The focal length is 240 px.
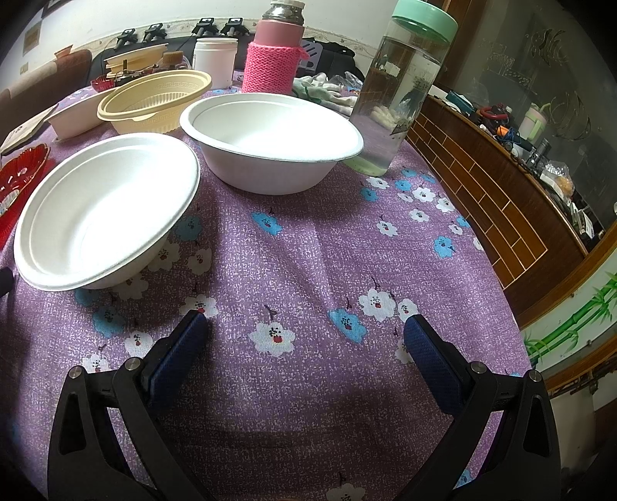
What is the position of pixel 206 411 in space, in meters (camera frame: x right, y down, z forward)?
(-0.046, 0.074, 0.085)

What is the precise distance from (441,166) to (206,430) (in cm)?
106.0

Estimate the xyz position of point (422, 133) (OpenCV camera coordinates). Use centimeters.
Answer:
(55.9, -56.7, 93.3)

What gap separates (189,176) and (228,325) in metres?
0.08

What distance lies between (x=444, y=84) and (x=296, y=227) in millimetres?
1477

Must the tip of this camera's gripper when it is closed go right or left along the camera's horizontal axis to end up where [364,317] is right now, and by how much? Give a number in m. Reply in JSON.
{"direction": "right", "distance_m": 0.036}

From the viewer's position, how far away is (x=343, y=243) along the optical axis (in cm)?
17.5

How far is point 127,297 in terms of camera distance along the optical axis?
107mm

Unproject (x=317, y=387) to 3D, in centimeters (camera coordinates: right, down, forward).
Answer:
(0.6, 6.8, 10.7)

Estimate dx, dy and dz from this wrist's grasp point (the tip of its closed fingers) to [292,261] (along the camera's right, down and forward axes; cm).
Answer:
(-0.9, -3.1, 2.3)

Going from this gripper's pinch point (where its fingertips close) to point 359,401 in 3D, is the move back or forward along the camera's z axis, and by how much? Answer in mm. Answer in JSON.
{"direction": "back", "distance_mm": 24}

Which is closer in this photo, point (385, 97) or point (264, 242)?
point (264, 242)

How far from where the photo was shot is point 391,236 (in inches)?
7.69

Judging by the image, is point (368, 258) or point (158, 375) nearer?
point (158, 375)

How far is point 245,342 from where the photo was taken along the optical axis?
0.371 ft

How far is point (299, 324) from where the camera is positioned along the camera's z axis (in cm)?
12.6

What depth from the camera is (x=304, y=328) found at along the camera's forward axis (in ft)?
0.41

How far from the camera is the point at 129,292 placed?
0.11 metres

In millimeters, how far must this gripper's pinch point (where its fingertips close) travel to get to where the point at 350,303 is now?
31

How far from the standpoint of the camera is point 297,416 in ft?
0.31

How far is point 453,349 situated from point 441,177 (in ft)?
3.18

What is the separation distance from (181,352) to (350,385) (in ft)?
0.28

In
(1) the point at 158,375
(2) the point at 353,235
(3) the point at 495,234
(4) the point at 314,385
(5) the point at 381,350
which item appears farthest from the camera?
(3) the point at 495,234

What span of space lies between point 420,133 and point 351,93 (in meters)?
0.68

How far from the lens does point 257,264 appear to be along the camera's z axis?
14.4 centimetres

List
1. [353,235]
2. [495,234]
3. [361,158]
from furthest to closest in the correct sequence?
[495,234], [361,158], [353,235]
